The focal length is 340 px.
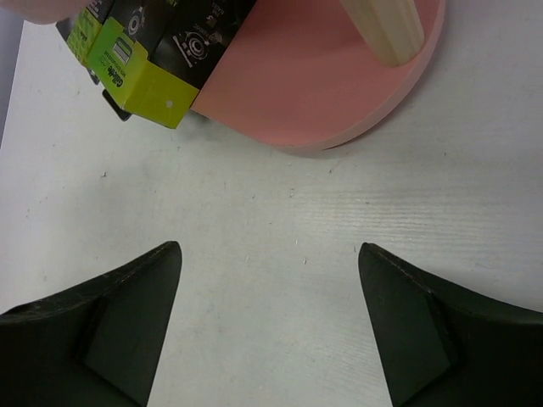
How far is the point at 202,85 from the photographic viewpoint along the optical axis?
29.1cm

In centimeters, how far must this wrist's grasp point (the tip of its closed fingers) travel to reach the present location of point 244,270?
13.3

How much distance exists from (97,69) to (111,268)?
215 millimetres

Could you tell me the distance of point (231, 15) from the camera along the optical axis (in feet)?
0.88

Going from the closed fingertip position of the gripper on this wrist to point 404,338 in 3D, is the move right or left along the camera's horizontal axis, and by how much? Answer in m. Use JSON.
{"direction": "right", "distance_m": 0.043}

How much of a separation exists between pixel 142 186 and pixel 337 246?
239 mm

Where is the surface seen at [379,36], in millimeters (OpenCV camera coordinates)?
(57, -87, 173)

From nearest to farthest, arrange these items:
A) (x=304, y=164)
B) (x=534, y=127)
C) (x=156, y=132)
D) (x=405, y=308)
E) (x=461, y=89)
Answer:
(x=405, y=308)
(x=534, y=127)
(x=461, y=89)
(x=304, y=164)
(x=156, y=132)

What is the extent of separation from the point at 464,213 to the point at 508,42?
0.10 meters

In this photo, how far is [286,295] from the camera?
0.25 meters

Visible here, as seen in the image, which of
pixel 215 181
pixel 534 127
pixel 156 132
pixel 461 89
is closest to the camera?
pixel 534 127

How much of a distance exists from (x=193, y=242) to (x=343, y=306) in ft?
0.51

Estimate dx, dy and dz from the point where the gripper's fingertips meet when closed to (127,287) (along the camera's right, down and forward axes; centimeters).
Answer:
(-3.8, 0.6, -5.3)

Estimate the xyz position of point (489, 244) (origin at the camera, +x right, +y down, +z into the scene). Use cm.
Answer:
(12.2, 2.3, 18.4)

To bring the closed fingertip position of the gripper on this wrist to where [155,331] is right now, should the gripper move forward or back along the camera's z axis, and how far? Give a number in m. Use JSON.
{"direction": "back", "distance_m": 0.031}

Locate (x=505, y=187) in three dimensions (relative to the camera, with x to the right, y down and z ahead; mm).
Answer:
(131, -8, 183)

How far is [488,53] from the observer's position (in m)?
0.20

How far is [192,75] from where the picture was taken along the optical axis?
0.920 ft

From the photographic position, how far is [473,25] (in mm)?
204

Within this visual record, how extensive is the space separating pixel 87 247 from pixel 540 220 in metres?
0.45

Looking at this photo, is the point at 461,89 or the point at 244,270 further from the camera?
the point at 244,270

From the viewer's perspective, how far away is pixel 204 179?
1.041ft

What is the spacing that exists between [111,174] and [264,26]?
0.26 m

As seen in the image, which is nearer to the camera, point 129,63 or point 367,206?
point 367,206

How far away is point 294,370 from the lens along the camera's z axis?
0.24 meters

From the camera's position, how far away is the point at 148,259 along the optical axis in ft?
0.38

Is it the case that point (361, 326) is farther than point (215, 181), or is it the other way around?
point (215, 181)
